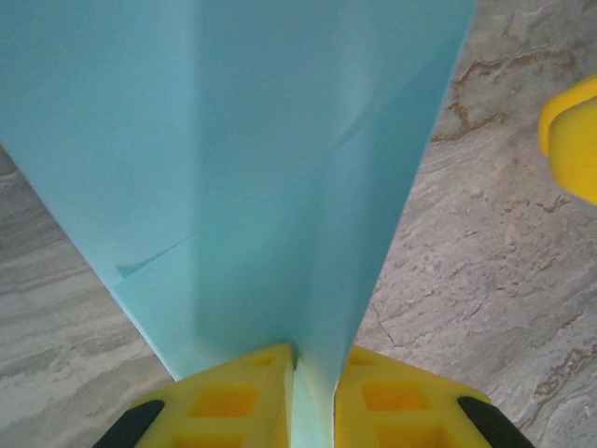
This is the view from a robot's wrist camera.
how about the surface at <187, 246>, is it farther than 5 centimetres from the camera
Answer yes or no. yes
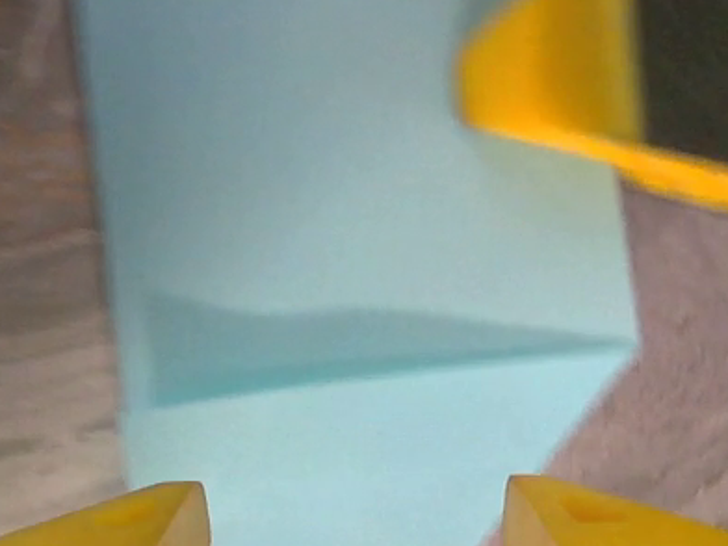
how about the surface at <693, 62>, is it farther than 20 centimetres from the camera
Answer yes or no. no
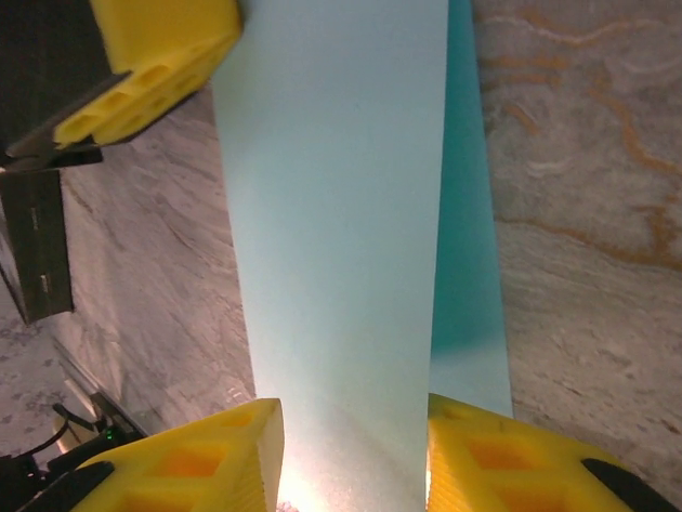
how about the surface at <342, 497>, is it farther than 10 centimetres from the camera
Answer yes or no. yes
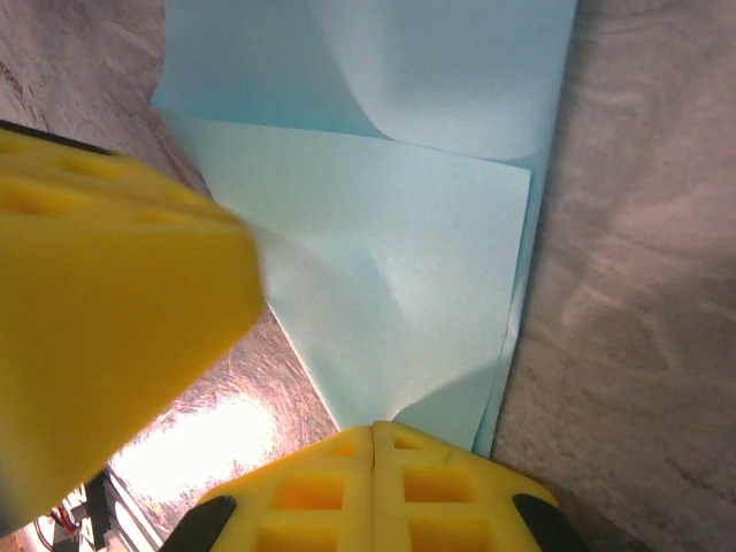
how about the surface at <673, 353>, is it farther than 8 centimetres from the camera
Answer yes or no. no
